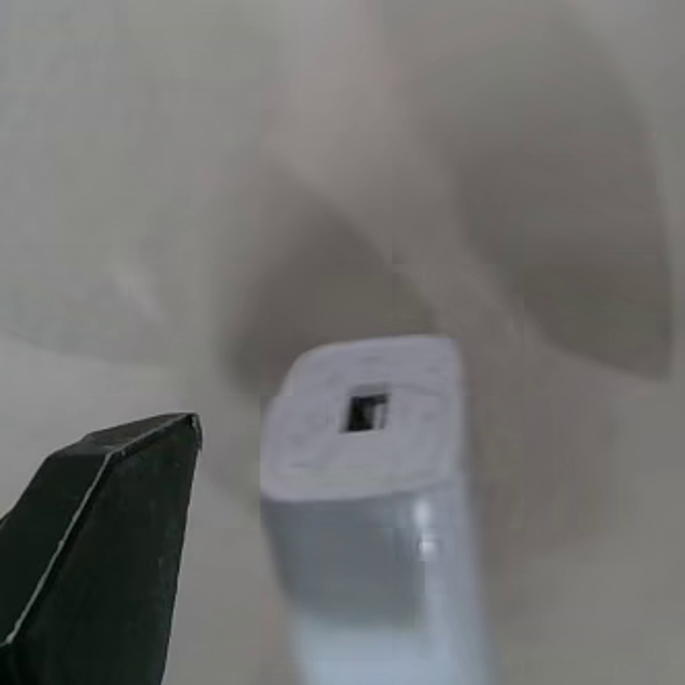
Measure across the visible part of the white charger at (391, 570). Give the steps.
True size ≈ 2.3 cm
Endpoints: (280, 581), (477, 562)
Apparent size = √((477 − 280)² + (581 − 562)²) = 198 px
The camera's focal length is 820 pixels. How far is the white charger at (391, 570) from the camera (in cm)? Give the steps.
Depth = focal length × true size / apparent size = 820 × 2.3 / 198 = 9.5 cm
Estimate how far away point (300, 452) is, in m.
0.094
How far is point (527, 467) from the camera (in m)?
0.120
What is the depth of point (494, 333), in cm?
11.3
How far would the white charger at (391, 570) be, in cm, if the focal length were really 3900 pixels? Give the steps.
Depth = focal length × true size / apparent size = 3900 × 2.3 / 198 = 45.3 cm
